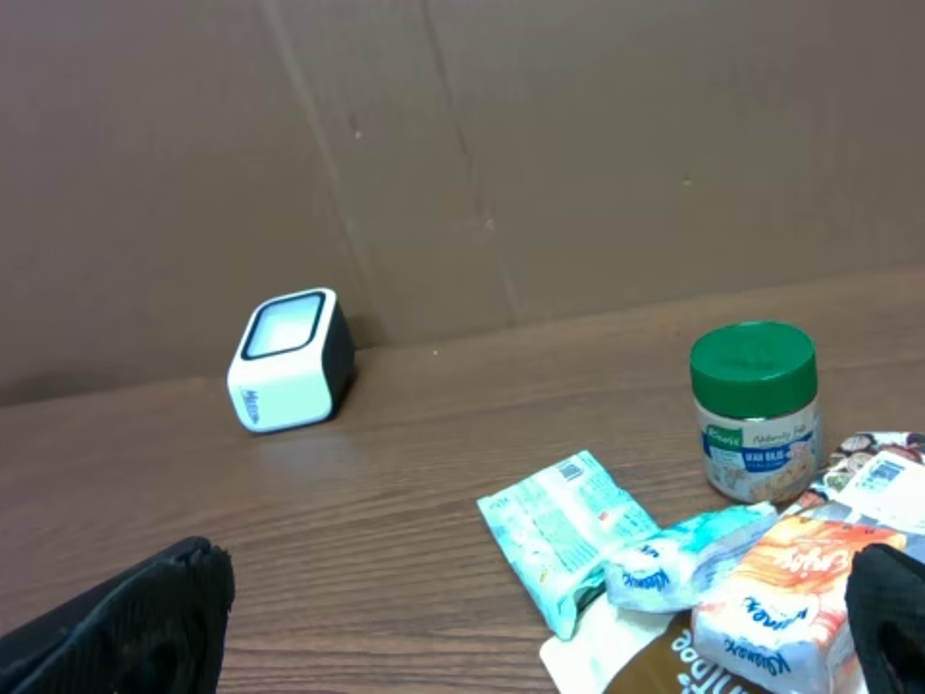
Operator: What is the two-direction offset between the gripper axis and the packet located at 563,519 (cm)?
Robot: Right: 0.5 cm, then down: 15.7 cm.
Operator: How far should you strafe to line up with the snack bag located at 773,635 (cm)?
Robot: Right: 7.3 cm.
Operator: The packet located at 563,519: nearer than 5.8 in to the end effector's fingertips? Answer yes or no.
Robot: No.
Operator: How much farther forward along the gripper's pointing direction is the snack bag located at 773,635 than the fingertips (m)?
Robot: 0.076 m.
